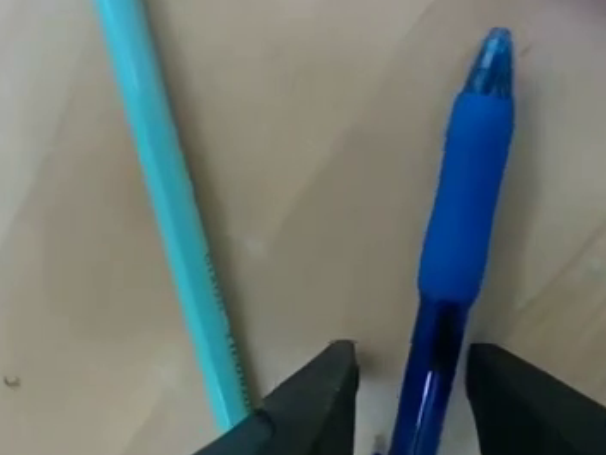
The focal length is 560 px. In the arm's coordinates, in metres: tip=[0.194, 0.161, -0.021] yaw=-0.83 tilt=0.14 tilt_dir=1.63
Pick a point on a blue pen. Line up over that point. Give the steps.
Blue pen: pixel (450, 285)
Where the gripper would land: (425, 368)
Offset right in the picture ≈ 0.004 m
Offset up in the picture ≈ 0.021 m
Picture right, in the arm's axes = (cos(yaw), sin(yaw)) = (cos(-0.83), sin(-0.83)) = (0.675, -0.738)
Picture up, in the arm's axes = (-sin(yaw), cos(yaw)) = (0.738, 0.675)
Move = offset right × picture right + offset up × picture up = 0.004 × (0.675, -0.738) + 0.021 × (0.738, 0.675) = (0.018, 0.011) m
Target = tip + move = (0.194, 0.161) + (0.018, 0.011) = (0.212, 0.172) m
Length of the move = √(0.018² + 0.011²) = 0.021 m
Already lined up (within 0.02 m)? 0.021 ≥ 0.02, so no
